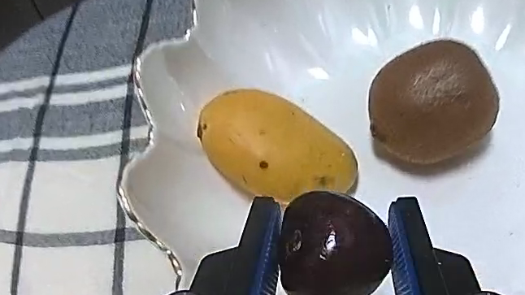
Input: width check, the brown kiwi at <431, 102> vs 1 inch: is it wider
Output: yes
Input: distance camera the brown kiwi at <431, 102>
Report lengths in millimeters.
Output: 222 millimeters
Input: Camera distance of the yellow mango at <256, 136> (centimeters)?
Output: 21.6 centimeters
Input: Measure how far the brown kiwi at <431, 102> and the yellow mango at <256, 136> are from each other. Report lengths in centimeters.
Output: 7.9 centimeters
